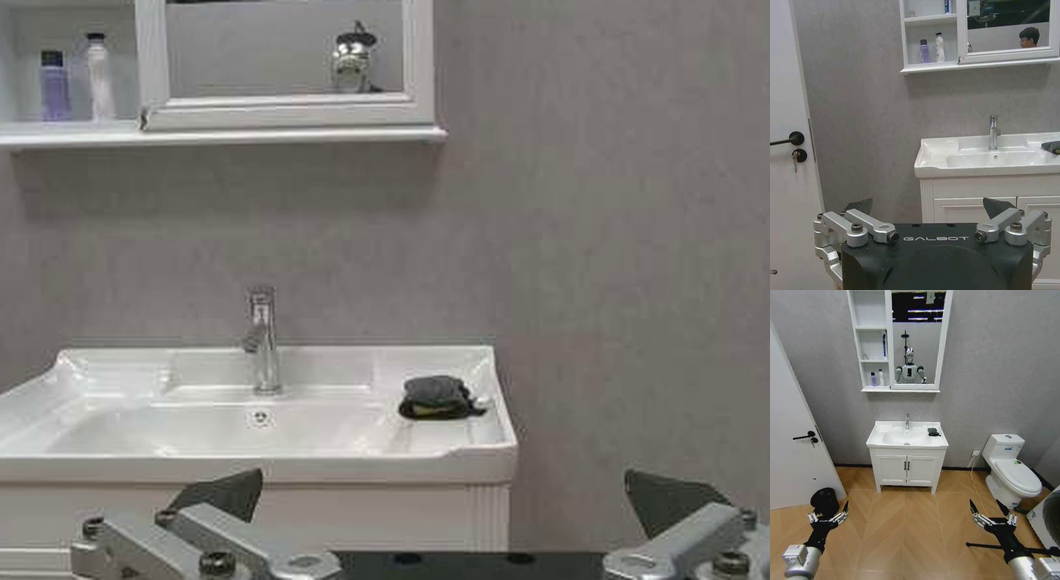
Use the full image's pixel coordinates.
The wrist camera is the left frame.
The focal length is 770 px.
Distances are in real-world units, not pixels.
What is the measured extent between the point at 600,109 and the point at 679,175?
0.587 feet

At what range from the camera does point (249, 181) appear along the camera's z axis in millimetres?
1372

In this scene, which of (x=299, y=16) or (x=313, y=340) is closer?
(x=299, y=16)

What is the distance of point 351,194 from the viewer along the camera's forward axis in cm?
136.2

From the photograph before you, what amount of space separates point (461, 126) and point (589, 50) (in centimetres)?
24.9

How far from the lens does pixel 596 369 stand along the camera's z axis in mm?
1373

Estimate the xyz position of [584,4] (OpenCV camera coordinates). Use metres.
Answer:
(0.337, -0.479, 1.289)

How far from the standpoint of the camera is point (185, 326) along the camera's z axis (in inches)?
55.82

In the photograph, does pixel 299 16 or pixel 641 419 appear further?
pixel 641 419

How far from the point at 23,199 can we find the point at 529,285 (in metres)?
0.929

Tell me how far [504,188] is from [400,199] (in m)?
0.183

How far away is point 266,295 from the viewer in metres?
1.307

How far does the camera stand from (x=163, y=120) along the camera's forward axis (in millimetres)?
1255

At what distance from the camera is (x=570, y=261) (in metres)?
1.351

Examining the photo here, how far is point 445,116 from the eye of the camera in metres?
1.332

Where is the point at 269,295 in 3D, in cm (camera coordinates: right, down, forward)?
(-19.6, 1.0, 131.1)
